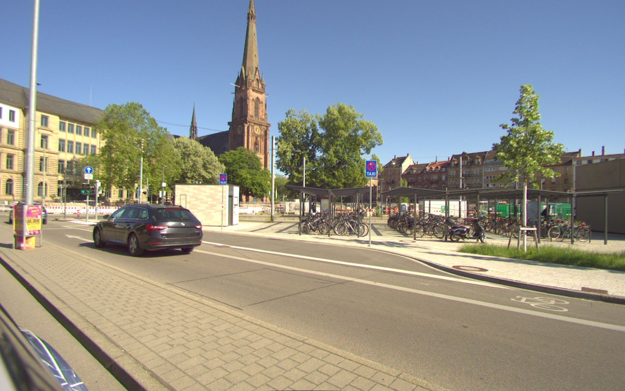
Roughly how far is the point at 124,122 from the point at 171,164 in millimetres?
11453

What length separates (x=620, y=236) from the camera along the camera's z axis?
18745 millimetres

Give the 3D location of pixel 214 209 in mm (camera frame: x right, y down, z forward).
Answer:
(-6380, 1016, 22137)

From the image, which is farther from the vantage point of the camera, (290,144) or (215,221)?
(290,144)

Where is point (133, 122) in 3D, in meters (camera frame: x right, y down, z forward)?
(-33.15, -13.42, 62.01)

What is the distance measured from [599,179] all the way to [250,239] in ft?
77.0

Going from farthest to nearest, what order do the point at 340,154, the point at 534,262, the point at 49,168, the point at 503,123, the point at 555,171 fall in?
1. the point at 49,168
2. the point at 340,154
3. the point at 503,123
4. the point at 555,171
5. the point at 534,262

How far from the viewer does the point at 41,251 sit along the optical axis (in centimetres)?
903

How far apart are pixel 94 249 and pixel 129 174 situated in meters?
55.4

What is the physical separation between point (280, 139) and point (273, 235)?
51191 millimetres

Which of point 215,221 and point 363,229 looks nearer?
point 363,229

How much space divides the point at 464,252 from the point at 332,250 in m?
5.01

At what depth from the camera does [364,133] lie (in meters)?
60.8

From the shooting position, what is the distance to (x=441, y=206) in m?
46.4

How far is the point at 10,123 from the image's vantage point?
6094 centimetres

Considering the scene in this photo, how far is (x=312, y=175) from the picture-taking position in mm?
60412

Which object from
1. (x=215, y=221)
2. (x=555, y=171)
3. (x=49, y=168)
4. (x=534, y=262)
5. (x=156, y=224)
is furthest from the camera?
(x=49, y=168)

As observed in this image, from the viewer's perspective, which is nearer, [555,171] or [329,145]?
[555,171]

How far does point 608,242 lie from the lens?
15.2m

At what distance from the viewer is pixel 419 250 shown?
11992 mm

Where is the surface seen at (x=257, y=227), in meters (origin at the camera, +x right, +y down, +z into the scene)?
(-3.59, 2.33, 23.40)

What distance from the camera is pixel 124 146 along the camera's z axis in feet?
197

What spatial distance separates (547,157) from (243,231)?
48.2 ft
